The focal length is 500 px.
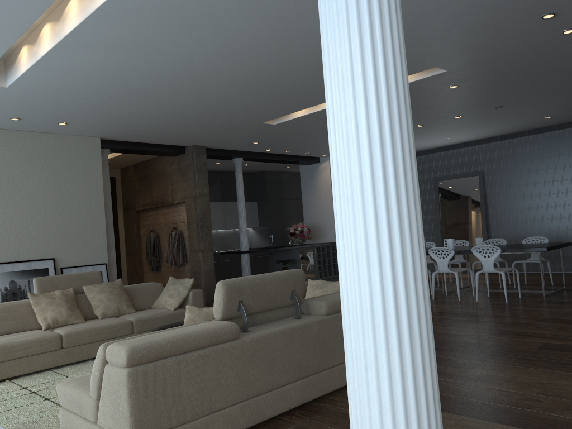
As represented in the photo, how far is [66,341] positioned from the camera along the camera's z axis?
16.9ft

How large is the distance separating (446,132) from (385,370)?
31.8ft

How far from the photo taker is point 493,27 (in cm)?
465

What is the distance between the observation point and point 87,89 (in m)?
5.51

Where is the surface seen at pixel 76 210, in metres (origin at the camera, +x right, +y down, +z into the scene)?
(-3.20, -0.06, 7.55)

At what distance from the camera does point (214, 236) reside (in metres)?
13.1

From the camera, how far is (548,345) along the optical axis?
457 centimetres

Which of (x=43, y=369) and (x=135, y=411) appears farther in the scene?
(x=43, y=369)

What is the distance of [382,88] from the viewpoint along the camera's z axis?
3.04 feet

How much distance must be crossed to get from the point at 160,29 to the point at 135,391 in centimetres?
293

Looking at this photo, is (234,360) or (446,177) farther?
(446,177)

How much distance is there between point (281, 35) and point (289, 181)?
9.70 metres

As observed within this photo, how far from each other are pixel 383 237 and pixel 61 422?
305 cm

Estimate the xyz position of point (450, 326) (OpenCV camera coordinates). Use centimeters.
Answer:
(190, 130, 573)

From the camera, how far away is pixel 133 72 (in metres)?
5.09

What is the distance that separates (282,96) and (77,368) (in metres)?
3.97

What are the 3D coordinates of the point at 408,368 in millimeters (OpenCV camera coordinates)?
(222, 281, 901)

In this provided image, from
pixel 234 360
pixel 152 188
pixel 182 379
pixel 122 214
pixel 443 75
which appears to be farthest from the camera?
pixel 122 214

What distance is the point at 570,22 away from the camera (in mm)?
4693

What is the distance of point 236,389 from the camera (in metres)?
2.99

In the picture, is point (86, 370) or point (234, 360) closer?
point (234, 360)

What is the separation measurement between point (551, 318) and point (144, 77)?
5328mm

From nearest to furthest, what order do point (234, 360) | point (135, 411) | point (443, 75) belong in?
point (135, 411)
point (234, 360)
point (443, 75)
